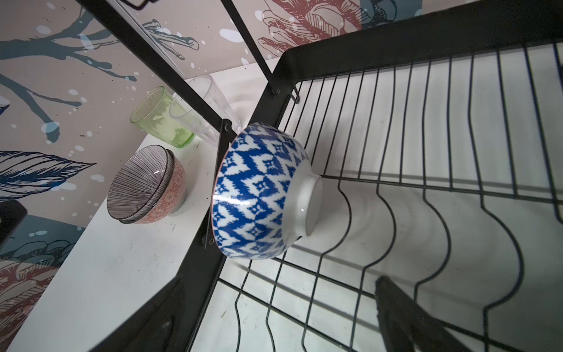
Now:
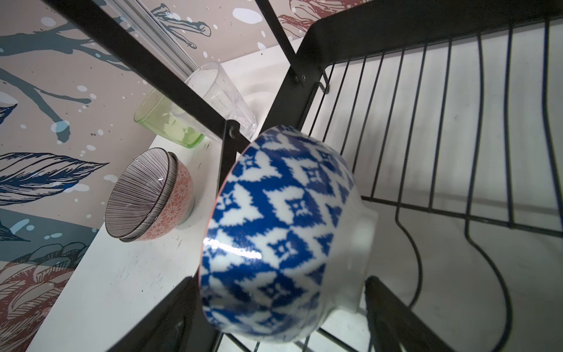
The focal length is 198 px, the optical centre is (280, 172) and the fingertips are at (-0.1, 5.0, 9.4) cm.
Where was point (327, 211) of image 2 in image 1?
[286, 168]
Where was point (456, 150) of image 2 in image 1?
[377, 143]
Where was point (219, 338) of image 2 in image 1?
[212, 289]
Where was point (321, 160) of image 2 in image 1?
[284, 141]
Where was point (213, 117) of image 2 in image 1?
[212, 116]
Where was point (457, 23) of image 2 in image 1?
[383, 57]
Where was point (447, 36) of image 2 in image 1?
[376, 66]
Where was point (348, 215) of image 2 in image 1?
[299, 173]
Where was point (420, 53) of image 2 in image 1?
[360, 76]
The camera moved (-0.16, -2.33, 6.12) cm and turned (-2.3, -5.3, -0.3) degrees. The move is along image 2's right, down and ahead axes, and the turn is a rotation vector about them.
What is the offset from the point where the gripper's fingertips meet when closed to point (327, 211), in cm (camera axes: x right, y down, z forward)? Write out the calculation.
In image 1: (286, 168)
Lens distortion: small
Without the rotation = (286, 168) rotated by (2.3, 5.3, 0.3) degrees = (305, 160)
Disparity in y = 160 - 211 = -51 px
Pixels from centre = 160 - 172 = -12 px
Depth = (focal length * move down - pixels from centre * move ahead) / disparity = (198 * (-2.33) - (-12) * 6.12) / (-51) = (-461.34 - (-73.44)) / (-51) = -387.9 / (-51) = 7.6 cm
Right of the camera = (x - centre x) * depth / focal length = (327 - 280) * 7.6 / 198 = 1.8 cm
Down from the camera = (y - centre y) * depth / focal length = (211 - 172) * 7.6 / 198 = 1.5 cm
From the fingertips = (right, down, depth) - fingertips = (1.8, 1.5, 7.6) - (-0.1, 5.0, 9.4) = (1.9, -3.5, -1.8) cm
If I closed now, would that point be between the fingertips? no
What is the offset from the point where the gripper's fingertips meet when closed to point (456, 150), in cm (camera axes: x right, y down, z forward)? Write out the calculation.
In image 1: (377, 143)
Lens distortion: small
Without the rotation = (377, 143) rotated by (2.3, 5.3, 0.3) degrees = (402, 134)
Disparity in x = 402 - 456 = -54 px
Pixels from centre = 402 - 280 = 122 px
Depth = (focal length * move right - pixels from centre * move ahead) / disparity = (198 * (-0.16) - 122 * 6.12) / (-54) = (-31.68 - 746.64) / (-54) = -778.32 / (-54) = 14.4 cm
Right of the camera = (x - centre x) * depth / focal length = (456 - 280) * 14.4 / 198 = 12.8 cm
Down from the camera = (y - centre y) * depth / focal length = (150 - 172) * 14.4 / 198 = -1.6 cm
From the fingertips = (right, down, depth) - fingertips = (12.8, -1.6, 14.4) - (-0.1, 5.0, 9.4) = (12.9, -6.6, 5.0) cm
If I closed now, would that point be between the fingertips? no
